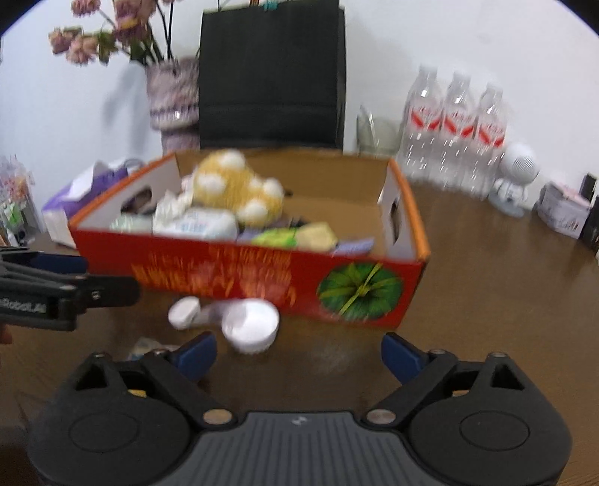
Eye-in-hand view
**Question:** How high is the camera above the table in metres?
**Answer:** It's 0.171 metres up.

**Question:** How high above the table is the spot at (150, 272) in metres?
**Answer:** It's 0.029 metres up.

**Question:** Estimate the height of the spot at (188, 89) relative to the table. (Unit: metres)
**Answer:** Its height is 0.167 metres.

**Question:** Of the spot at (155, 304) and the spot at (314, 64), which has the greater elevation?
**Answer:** It's the spot at (314, 64).

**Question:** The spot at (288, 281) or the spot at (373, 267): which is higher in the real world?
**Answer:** The spot at (373, 267) is higher.

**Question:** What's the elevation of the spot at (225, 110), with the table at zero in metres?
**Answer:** It's 0.118 metres up.

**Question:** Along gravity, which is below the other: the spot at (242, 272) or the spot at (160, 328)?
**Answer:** The spot at (160, 328) is lower.

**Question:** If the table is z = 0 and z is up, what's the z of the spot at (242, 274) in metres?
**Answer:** It's 0.042 metres up.

